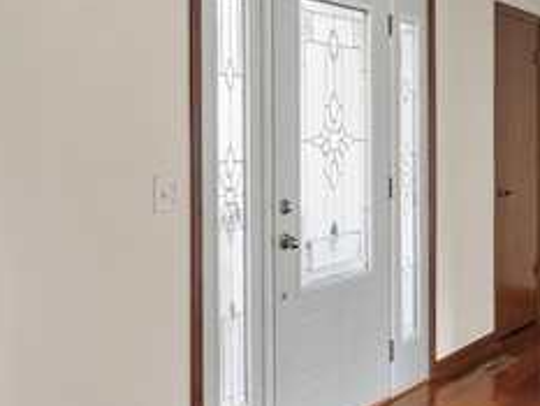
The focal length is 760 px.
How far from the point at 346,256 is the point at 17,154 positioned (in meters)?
1.82

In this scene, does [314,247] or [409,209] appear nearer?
[314,247]

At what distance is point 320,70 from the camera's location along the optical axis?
3264mm

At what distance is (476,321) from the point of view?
4643mm

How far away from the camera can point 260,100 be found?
291cm

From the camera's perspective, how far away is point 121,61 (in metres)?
2.35

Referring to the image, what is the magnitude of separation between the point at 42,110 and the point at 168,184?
558mm

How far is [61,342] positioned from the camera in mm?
2232

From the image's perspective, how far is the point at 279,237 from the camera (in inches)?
120

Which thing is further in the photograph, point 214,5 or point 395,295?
point 395,295

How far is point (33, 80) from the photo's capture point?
82.3 inches

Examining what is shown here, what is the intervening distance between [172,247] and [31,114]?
71 centimetres

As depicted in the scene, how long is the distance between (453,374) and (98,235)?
2.66 m

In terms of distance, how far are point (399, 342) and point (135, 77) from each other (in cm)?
217

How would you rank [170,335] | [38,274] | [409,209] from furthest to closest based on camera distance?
[409,209], [170,335], [38,274]

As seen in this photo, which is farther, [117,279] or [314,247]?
[314,247]

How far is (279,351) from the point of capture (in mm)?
3103

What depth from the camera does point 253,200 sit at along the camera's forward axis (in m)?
2.93

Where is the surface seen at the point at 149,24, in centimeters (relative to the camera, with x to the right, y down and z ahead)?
(-40, -59, 244)

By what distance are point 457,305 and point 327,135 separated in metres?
1.62

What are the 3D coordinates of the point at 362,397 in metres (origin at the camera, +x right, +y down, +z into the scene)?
(0.42, 0.90, 3.65)

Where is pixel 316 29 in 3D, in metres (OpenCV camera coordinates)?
(0.19, -0.74, 3.22)

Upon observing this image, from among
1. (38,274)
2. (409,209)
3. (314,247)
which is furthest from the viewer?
(409,209)
